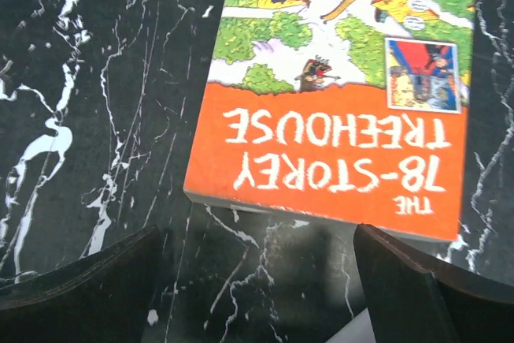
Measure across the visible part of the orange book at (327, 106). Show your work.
Actual size ~ 13.0 cm
Opposite edges: (203, 96), (467, 119)
Size in pixels = sqrt((467 - 203)**2 + (119 - 96)**2) = 265 px
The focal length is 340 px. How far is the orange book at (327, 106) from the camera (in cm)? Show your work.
Depth = focal length * actual size / size in pixels = 340 * 13.0 / 265 = 16.7 cm
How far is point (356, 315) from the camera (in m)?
0.173
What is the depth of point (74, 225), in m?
0.167
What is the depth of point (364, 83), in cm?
16.6
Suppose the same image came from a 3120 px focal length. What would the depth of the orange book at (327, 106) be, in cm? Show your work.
Depth = focal length * actual size / size in pixels = 3120 * 13.0 / 265 = 153.1 cm
